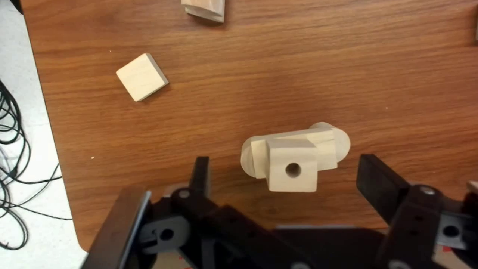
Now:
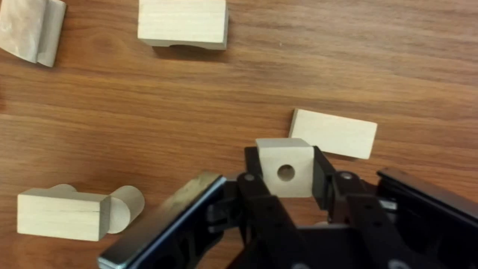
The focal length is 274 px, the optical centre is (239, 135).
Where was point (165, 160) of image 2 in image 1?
[352, 89]
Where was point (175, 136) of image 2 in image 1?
[358, 62]
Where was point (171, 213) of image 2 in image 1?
on the gripper
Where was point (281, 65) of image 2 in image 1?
out of view
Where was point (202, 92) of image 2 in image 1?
[380, 9]
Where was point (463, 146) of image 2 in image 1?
out of view
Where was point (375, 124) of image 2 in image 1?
out of view
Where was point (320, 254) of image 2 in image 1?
on the gripper
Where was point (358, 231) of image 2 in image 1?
on the gripper
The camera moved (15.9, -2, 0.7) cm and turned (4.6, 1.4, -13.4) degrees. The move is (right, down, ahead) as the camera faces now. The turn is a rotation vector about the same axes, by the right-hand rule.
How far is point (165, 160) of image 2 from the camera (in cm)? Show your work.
In image 1: (352, 89)
Lens distortion: small
Without the rotation = (352, 89) rotated by (-4.6, -1.4, 13.4) degrees = (349, 138)
Disparity in x = 349 − 165 = 184 px
Pixels from centre = 349 − 239 = 110 px
Depth = (focal length × move right − pixels from centre × move ahead) ÷ disparity = (274 × 15.9 − 110 × 0.7) ÷ 184 = (4356.6 − 77) ÷ 184 = 4279.6 ÷ 184 = 23.3 cm
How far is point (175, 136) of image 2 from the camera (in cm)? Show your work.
In image 1: (358, 62)
Lens distortion: small
Without the rotation = (358, 62) rotated by (-4.6, -1.4, 13.4) degrees = (359, 113)
Disparity in x = 359 − 175 = 184 px
Pixels from centre = 359 − 239 = 120 px
Depth = (focal length × move right − pixels from centre × move ahead) ÷ disparity = (274 × 15.9 − 120 × 0.7) ÷ 184 = (4356.6 − 84) ÷ 184 = 4272.6 ÷ 184 = 23.2 cm
